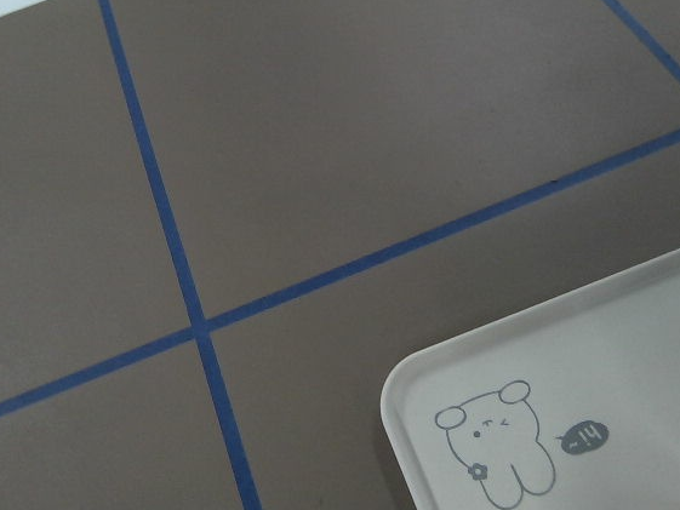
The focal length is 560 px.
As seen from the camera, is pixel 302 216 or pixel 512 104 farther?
pixel 512 104

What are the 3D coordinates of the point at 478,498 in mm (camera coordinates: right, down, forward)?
(77, 135, 308)

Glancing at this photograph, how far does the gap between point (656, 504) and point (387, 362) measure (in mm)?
165

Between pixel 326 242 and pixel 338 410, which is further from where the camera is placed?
pixel 326 242

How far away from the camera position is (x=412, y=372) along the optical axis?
0.342 meters

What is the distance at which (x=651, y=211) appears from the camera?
38.1cm

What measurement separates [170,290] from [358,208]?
144mm

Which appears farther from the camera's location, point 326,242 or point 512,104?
point 512,104

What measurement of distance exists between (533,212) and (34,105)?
1.379 ft

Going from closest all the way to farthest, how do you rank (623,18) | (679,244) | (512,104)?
(679,244)
(512,104)
(623,18)

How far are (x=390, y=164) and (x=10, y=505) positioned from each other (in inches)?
13.15

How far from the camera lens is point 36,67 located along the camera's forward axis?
51.0 centimetres

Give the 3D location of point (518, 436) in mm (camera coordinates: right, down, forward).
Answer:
(102, 105, 321)

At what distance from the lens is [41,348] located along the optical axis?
0.381m

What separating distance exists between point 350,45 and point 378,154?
11.7 cm

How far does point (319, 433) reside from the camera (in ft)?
1.100

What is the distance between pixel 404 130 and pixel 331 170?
0.213 ft

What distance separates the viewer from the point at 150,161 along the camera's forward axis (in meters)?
0.446

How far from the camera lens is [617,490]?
0.304 m

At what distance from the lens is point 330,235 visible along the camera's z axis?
0.398m

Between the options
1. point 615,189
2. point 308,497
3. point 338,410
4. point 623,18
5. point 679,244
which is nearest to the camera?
point 308,497

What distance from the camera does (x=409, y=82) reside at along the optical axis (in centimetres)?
45.6

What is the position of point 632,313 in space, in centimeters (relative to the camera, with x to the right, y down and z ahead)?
(18.1, 3.6, 34.9)
